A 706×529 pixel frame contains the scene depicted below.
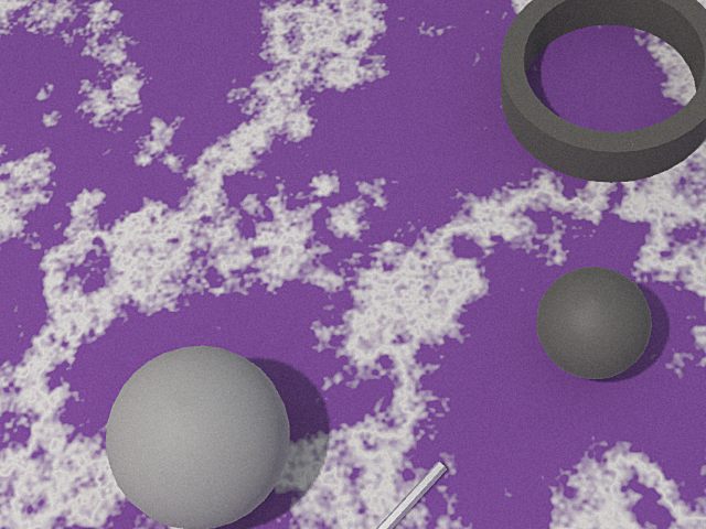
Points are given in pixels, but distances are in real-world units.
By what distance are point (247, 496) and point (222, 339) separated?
3.57 inches

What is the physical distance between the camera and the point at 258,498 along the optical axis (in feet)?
1.24

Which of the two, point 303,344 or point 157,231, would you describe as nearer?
point 303,344

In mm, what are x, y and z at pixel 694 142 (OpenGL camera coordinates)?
(144, 52, -448)

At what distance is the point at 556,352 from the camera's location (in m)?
0.39

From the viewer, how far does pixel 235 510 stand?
372 millimetres

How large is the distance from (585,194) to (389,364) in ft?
0.37

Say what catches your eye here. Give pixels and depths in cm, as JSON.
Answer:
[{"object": "ball", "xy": [198, 438], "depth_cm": 35.7}]

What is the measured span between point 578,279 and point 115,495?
19.9 centimetres

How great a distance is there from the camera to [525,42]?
1.524 feet

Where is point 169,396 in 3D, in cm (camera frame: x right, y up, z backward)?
(-6.3, -4.5, -36.3)

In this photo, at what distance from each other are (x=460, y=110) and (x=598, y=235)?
8.7 centimetres

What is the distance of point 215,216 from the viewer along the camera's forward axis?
472 millimetres

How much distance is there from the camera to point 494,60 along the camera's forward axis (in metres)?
0.49

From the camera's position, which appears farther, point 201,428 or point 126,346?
point 126,346

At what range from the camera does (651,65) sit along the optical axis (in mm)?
479

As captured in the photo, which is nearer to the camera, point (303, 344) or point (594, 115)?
point (303, 344)

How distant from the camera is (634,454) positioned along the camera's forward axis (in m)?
0.40
